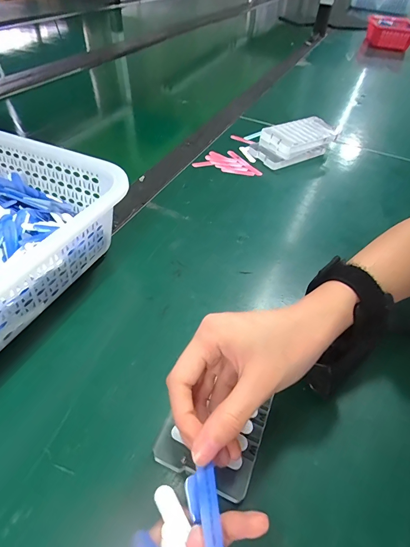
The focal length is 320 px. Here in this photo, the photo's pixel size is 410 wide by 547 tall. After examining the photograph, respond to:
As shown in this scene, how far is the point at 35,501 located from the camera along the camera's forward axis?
0.200m

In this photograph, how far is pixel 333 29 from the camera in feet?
3.661

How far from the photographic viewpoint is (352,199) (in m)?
0.458

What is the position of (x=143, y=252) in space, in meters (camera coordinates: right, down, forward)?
(-0.071, -0.024, 0.360)

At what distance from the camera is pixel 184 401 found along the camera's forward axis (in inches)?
6.89

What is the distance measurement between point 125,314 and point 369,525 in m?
0.239

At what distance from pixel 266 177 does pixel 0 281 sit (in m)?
0.378

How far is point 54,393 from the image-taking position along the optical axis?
24.3 cm

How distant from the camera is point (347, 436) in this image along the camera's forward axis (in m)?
0.239

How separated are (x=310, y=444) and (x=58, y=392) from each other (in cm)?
19.3

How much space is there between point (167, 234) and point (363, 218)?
26.5 cm

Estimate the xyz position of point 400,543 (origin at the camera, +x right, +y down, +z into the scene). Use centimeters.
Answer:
(12.3, 17.0, 19.8)

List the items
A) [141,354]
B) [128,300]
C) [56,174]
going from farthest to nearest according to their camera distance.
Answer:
[56,174] → [128,300] → [141,354]

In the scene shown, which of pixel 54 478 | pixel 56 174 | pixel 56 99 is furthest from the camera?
pixel 56 99

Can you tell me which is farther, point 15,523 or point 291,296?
point 291,296

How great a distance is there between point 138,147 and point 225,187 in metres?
1.600

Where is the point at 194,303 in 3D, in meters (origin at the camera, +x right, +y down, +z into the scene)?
(-0.010, 0.030, 0.312)

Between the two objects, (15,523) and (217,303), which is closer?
(15,523)

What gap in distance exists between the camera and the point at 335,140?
522mm

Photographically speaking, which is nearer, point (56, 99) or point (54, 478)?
point (54, 478)

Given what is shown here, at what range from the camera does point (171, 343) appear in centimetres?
28.0

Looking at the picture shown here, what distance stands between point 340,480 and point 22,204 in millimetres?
386

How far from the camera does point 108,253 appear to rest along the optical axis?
0.352m
